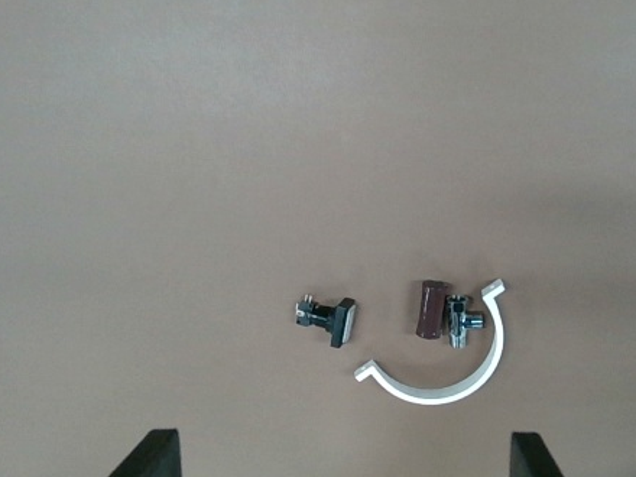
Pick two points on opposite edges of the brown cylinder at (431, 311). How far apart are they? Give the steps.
Real span ≈ 6.6 cm
Endpoints: (428, 339), (436, 280)
Apparent span = √((436 − 428)² + (339 − 280)²) = 60 px
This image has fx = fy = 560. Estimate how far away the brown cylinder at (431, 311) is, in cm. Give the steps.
Distance = focal length × real span ÷ apparent span = 560 × 6.6 ÷ 60 = 61.6 cm
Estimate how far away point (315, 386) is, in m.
0.674
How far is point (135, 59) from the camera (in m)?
0.594
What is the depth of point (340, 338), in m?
0.626
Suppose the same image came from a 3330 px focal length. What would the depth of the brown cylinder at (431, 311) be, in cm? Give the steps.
Distance = focal length × real span ÷ apparent span = 3330 × 6.6 ÷ 60 = 366.3 cm
